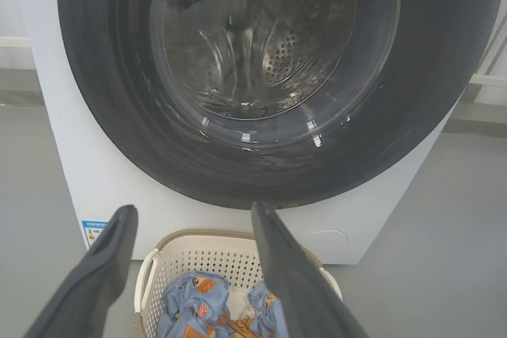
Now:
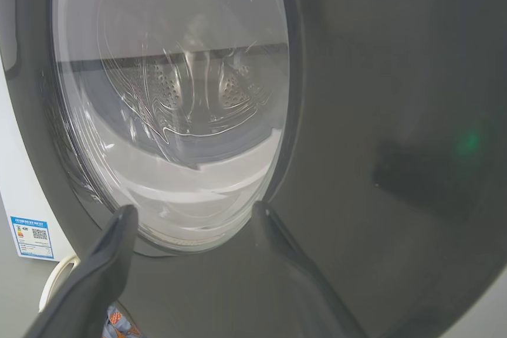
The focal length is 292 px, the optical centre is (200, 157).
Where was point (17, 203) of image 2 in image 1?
[88, 204]
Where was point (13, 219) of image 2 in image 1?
[84, 223]
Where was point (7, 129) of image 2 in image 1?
[75, 137]
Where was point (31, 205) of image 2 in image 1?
[100, 209]
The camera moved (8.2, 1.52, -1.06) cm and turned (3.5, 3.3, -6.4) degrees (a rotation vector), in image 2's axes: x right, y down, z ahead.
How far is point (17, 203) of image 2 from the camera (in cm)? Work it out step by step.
Match in image 1: (88, 204)
Lens distortion: small
Corrected for the turn = (88, 204) rotated by (-3.5, -3.3, 6.4) degrees = (61, 210)
Disparity in x = 61 − 17 = 44 px
Pixels from centre = 61 − 200 = -139 px
Depth = (focal length × move right − pixels from centre × move ahead) ÷ disparity = (292 × 8.2 − (-139) × (-1.06)) ÷ 44 = (2394.4 − 147.34) ÷ 44 = 2247.06 ÷ 44 = 51.1 cm
